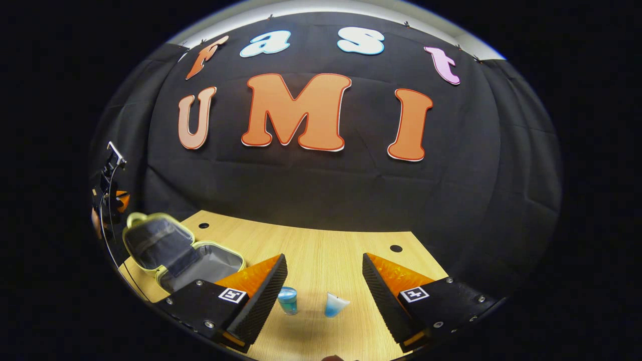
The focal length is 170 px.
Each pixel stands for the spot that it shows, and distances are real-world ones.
Please compute the straight-line distance between pixel x=278, y=124 and pixel x=249, y=192. Tell me briefly. -> 32.4 cm
Please compute the straight-line distance between pixel x=248, y=74 and pixel x=395, y=273. Tell me briefly. -> 71.8 cm
Please compute the straight-line distance between pixel x=412, y=176 and pixel x=260, y=221. Tell me briefly. -> 68.1 cm
is pixel x=395, y=273 behind pixel x=412, y=176 depth-wise
(yes/no) -> No
i need the depth for pixel x=248, y=74
Tell me briefly. -> It's about 41.7 cm away.
Could you check if pixel x=369, y=162 is closer to the camera than 40 cm? (yes/no) -> No
Which is the closer of the two, pixel x=260, y=221 or pixel x=278, y=124? Tell me briefly. -> Pixel x=278, y=124, I think.
Tell me how far into the scene pixel x=249, y=192 sits, measured from the camera. Tell me briefly. -> Close to 60.8 cm.
